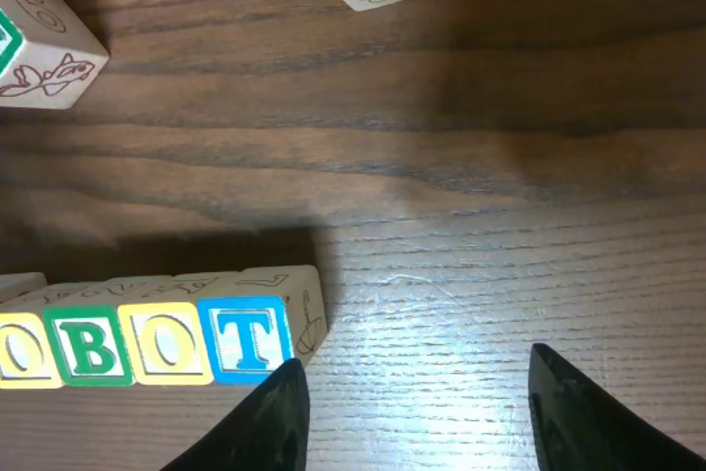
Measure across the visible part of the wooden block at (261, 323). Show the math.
Physical span ≈ 4.0 cm
Endpoints: (204, 335), (324, 312)
Span in the image = √((324 − 204)² + (335 − 312)²) = 122 px
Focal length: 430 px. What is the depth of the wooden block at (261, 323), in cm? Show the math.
Distance from the camera = focal length × physical span ÷ span in the image = 430 × 4.0 ÷ 122 = 14.1 cm
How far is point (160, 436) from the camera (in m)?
0.188
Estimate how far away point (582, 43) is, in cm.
12.6
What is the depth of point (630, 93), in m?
0.127
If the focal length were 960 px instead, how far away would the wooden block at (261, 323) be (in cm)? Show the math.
Distance from the camera = focal length × physical span ÷ span in the image = 960 × 4.0 ÷ 122 = 31.5 cm
